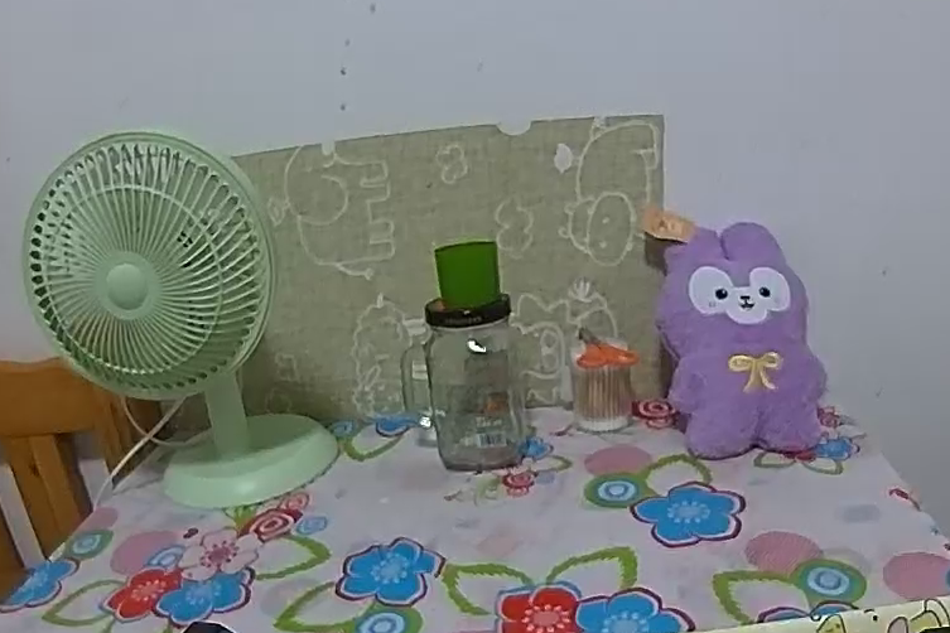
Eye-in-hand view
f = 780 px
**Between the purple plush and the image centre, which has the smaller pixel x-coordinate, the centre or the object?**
the centre

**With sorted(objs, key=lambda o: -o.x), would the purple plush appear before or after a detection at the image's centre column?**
before

